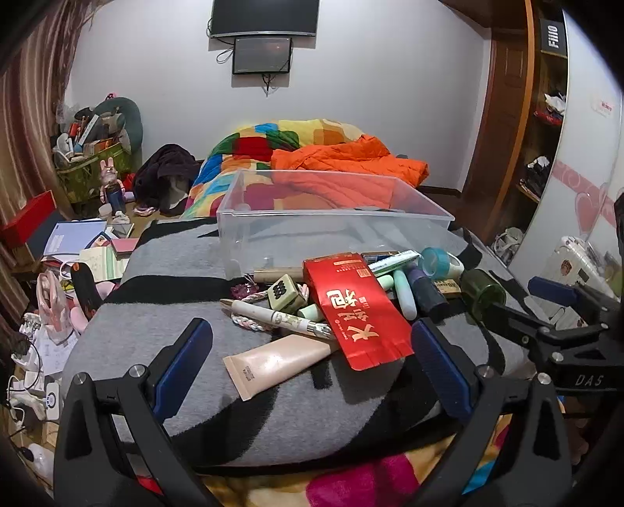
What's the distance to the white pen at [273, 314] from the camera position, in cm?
The camera is 18.0cm from the white pen at [273, 314].
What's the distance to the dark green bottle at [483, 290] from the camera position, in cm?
The camera is 18.7cm from the dark green bottle at [483, 290].
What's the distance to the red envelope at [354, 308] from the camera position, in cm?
The camera is 17.7cm from the red envelope at [354, 308].
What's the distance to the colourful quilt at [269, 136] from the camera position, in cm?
The camera is 88.2cm from the colourful quilt at [269, 136].
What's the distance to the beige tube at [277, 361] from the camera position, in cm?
The camera is 15.2cm from the beige tube at [277, 361].
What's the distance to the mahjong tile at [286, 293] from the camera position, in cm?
The camera is 18.9cm from the mahjong tile at [286, 293].
